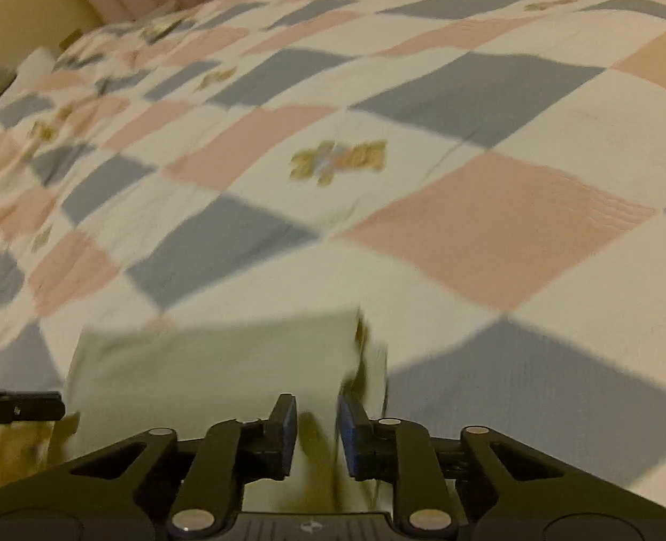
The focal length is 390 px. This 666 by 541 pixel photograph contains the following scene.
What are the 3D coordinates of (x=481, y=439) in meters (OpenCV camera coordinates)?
(0.035, 0.038, 0.081)

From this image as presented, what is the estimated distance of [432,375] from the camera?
202 mm

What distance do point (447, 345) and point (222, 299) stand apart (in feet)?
0.538

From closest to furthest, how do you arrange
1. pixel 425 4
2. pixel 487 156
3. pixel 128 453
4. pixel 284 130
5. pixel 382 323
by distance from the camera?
pixel 128 453 < pixel 382 323 < pixel 487 156 < pixel 284 130 < pixel 425 4

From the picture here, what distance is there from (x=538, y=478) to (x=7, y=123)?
107.6 cm

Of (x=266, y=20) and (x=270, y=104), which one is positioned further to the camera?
(x=266, y=20)

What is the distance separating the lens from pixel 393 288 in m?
0.243

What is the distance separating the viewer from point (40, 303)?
1.320 feet

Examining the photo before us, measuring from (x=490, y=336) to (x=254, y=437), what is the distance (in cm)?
15.6

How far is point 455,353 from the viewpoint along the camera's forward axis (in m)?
0.205

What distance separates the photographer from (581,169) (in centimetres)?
23.7

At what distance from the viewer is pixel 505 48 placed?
327 mm

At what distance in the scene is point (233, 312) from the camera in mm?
273

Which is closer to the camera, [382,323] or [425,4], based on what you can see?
[382,323]

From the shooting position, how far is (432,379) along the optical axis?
20.0 cm

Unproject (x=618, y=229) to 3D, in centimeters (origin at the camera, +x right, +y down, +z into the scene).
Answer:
(18.0, -3.1, 20.5)

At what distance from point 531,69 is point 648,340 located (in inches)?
10.10

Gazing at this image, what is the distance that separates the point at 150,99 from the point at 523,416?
73.1 centimetres

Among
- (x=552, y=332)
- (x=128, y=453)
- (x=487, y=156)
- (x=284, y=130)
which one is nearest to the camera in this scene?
(x=128, y=453)

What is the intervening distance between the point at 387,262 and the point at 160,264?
0.694 feet

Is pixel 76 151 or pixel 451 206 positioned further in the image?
pixel 76 151

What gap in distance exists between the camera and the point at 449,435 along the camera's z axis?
0.593 feet

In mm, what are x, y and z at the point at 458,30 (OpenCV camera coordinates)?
(149, -285, 391)
